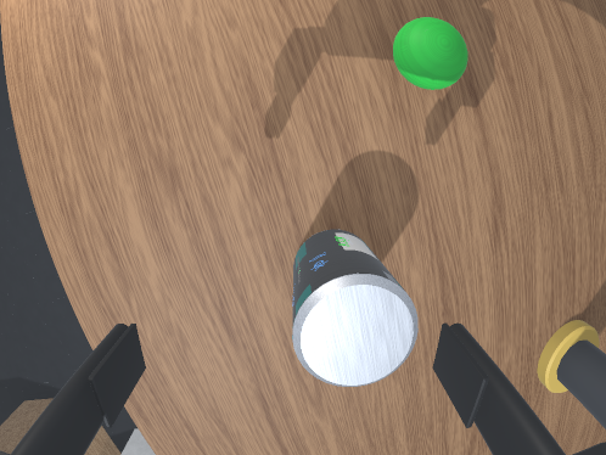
From the end effector fingertips to the ball @ (430, 52) it is 20.6 cm.
Measured left/right from the fingertips, the spot at (504, 285) sits 20.5 cm to the right.
To line the gripper up with the spot at (505, 86), it should move 19.0 cm to the right and 13.6 cm up.
Measured at the fingertips, my distance to the can @ (348, 312) is 5.6 cm.
